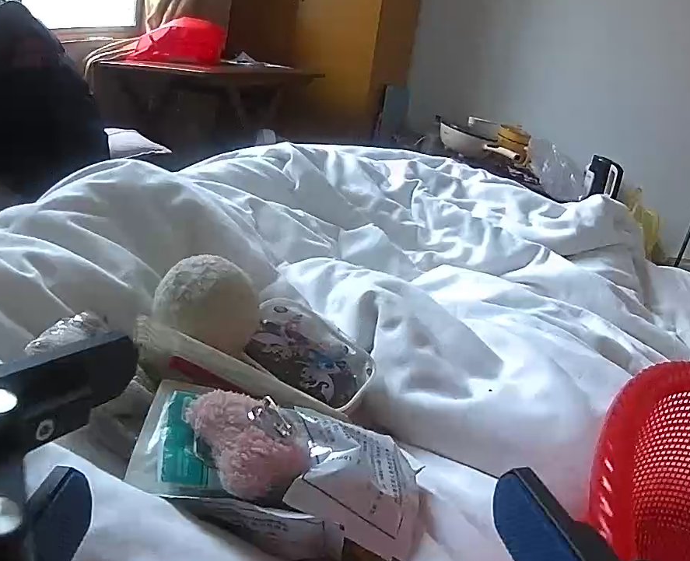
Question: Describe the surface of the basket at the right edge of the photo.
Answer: It is covered in a mesh of small holes.

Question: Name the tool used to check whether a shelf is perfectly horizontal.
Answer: A spirit level.

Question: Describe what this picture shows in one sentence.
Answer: A rumpled white duvet on a bed has a pile of small items on it, including a pale ball, a pink fluffy object and some packets, with a red mesh basket at the right and a table by the window behind.

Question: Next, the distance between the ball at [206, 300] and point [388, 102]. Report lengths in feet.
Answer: 7.6 ft

